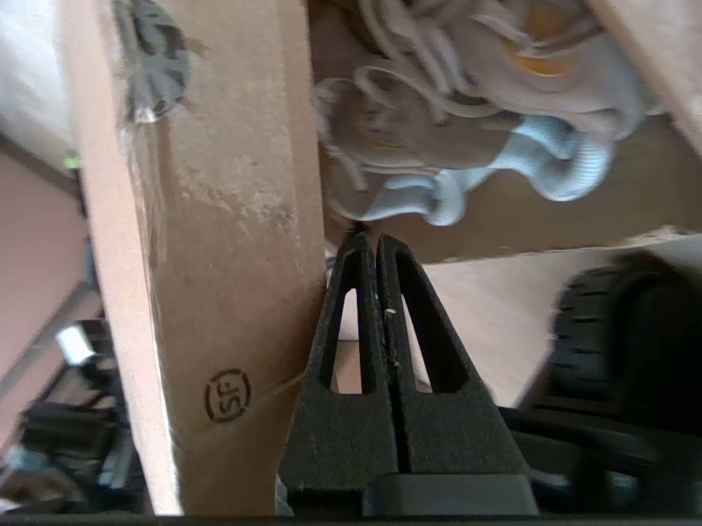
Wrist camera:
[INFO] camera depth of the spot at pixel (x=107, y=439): 17.4 inches
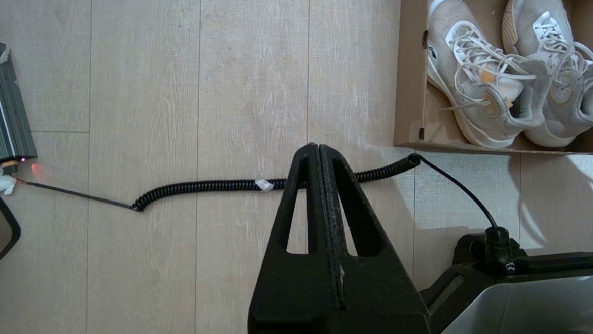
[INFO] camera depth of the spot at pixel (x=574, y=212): 25.7 inches
